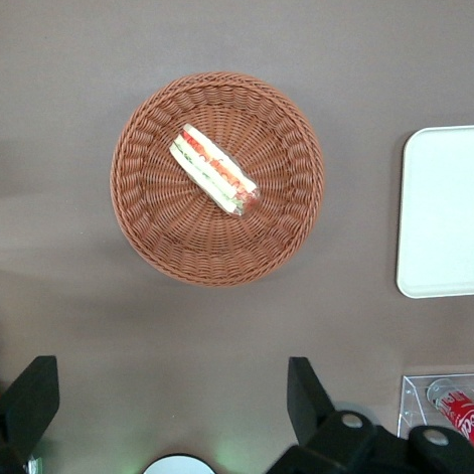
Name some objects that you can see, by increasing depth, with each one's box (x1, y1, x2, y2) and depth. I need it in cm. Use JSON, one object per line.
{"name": "wrapped sandwich", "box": [170, 124, 260, 216], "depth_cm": 49.3}
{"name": "round wicker basket", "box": [111, 72, 324, 286], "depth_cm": 58.9}

